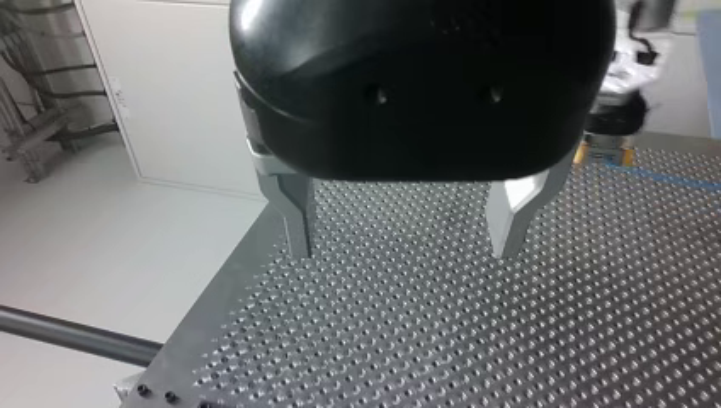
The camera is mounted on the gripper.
Query: From where the camera sits, does pixel 407,237 lie nearer than pixel 9,80?
Result: Yep
Query: Please tell me the depth of pixel 157,19 as seen from the camera.
Result: 1.54 m
Query: From pixel 407,237, how far is pixel 198,347?
Result: 0.29 m
Query: Of pixel 198,347 and pixel 56,306, which lies nearer to the camera?
Result: Pixel 198,347
Query: What is the depth value of pixel 167,58?
Result: 1.61 m
Query: Depth to pixel 128,128, please.
Result: 1.84 m
